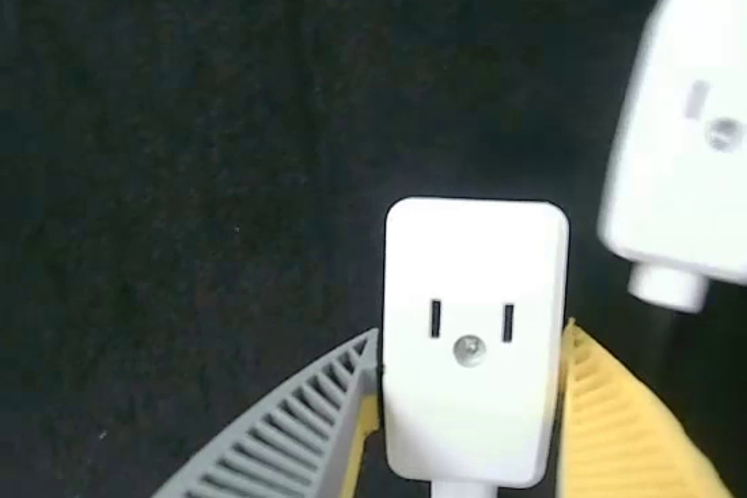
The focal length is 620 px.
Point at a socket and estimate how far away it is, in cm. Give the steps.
Position in the image: (473, 331)
Opposite edges: (383, 357), (558, 361)
Size in pixels = √((558 - 383)² + (361 - 357)²) = 175 px
Actual size ≈ 3.0 cm
Distance from the camera = focal length × actual size / size in pixels = 620 × 3.0 / 175 = 10.6 cm
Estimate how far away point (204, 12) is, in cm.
13.7
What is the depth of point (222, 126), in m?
0.14
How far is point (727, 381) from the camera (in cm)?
13.0
